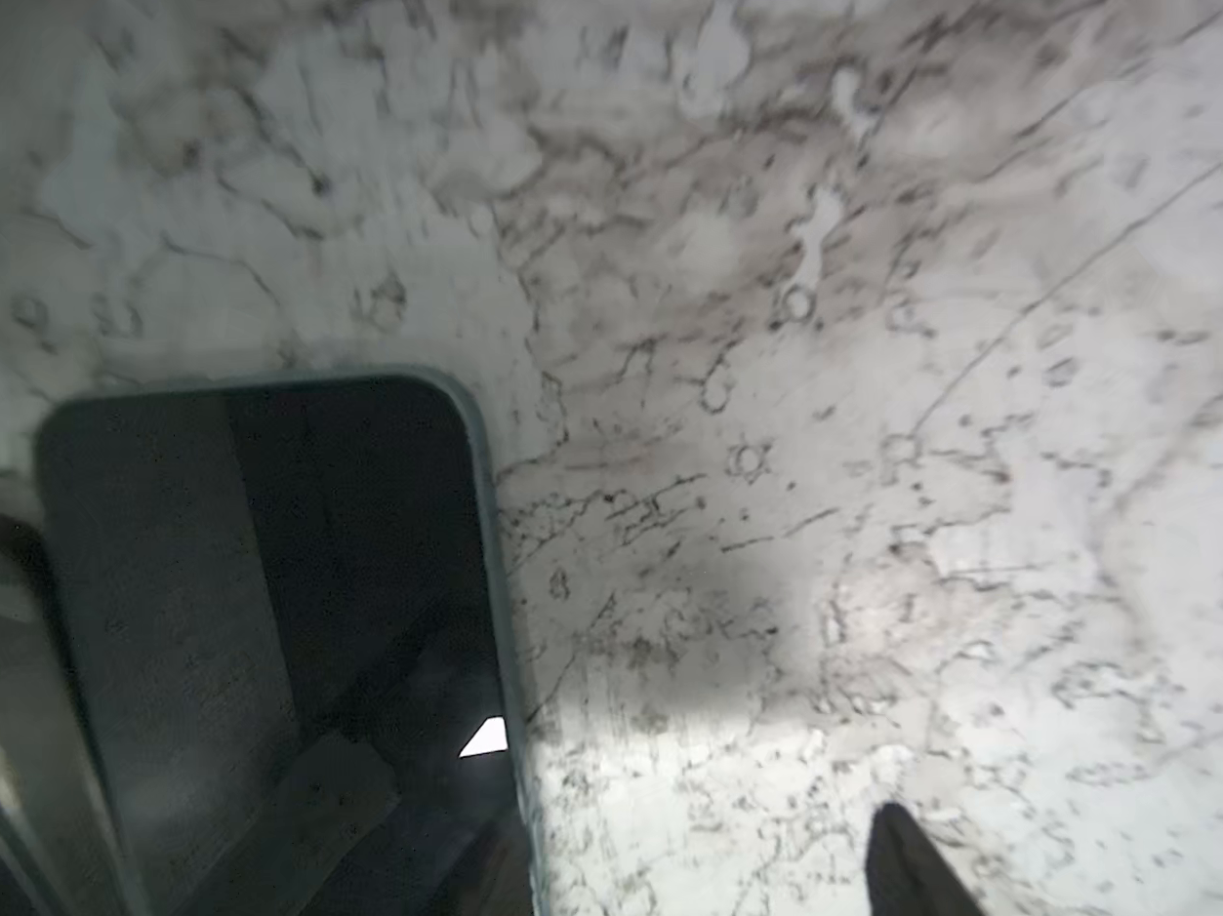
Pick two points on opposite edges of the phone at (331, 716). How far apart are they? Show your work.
Physical size ~ 7.2 cm
Edges: (89, 746), (516, 694)
Apparent size = sqrt((516 - 89)**2 + (746 - 694)**2) = 430 px
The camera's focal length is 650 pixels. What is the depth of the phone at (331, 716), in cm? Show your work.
Depth = focal length * physical size / apparent size = 650 * 7.2 / 430 = 10.9 cm
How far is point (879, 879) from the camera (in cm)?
8.6
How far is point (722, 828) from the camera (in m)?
0.131
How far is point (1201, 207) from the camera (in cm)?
11.2
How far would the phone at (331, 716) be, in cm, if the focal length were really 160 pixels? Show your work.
Depth = focal length * physical size / apparent size = 160 * 7.2 / 430 = 2.7 cm
